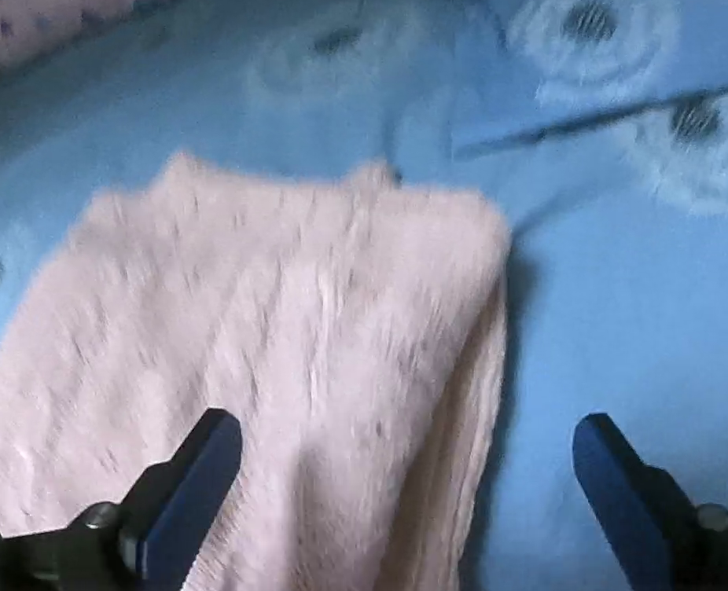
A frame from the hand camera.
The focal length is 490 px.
Please compare the pink knit sweater seen at (x=266, y=363) and the point at (x=189, y=240) and say which is nearer to the camera.
The pink knit sweater seen at (x=266, y=363).
dist the point at (x=517, y=363) to the pink knit sweater seen at (x=266, y=363)?
10.3 centimeters.
How far is the point at (x=272, y=15) from me, looking through this camera?
50.0 centimeters.
How far from the camera would you say the point at (x=517, y=363) is?
19.6 centimeters.
Which is at a greater distance from the camera, the point at (x=597, y=36) or the point at (x=705, y=407)?
The point at (x=597, y=36).
Can you tell how far the point at (x=71, y=427) is from the camera?
17.3 centimeters.
